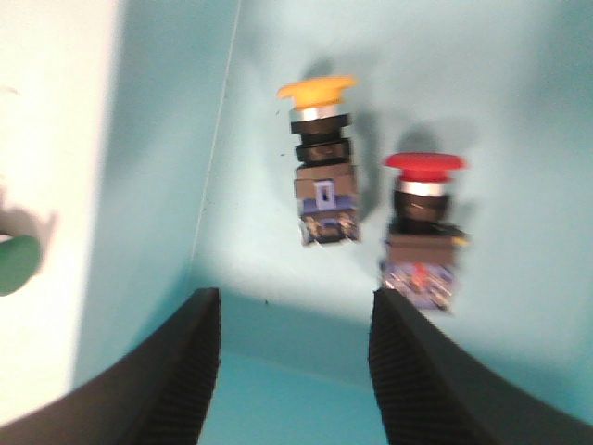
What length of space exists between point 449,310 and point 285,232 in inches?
3.95

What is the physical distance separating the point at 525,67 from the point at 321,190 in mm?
121

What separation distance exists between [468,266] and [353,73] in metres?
0.120

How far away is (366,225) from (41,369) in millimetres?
229

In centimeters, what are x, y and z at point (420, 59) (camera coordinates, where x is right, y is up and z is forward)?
(6.2, 7.9, 23.5)

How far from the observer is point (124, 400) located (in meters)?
0.067

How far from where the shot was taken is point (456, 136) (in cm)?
23.8

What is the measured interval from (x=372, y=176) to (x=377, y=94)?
4.4 cm

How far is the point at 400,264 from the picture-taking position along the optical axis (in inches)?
8.64

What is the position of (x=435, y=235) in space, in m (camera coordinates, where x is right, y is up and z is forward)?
(0.064, -0.011, 0.216)

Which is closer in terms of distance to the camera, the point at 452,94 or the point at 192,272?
the point at 452,94

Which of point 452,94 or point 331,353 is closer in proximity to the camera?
point 452,94

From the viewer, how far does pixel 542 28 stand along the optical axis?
0.225 m

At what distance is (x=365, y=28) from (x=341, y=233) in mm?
108

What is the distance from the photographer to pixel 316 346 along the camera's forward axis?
0.870 feet

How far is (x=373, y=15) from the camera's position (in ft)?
0.770

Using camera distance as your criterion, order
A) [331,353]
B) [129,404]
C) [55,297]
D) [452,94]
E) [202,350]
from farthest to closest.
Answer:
[55,297] > [331,353] > [452,94] > [202,350] > [129,404]

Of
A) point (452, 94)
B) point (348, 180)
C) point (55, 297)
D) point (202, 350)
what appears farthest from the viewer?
point (55, 297)

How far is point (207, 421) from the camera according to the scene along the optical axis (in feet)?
0.697

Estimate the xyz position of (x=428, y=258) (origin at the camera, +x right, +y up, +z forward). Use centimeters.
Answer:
(6.1, -2.2, 21.7)

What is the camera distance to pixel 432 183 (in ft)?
0.688

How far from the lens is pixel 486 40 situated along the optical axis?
0.229m

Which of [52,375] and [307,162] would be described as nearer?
[307,162]
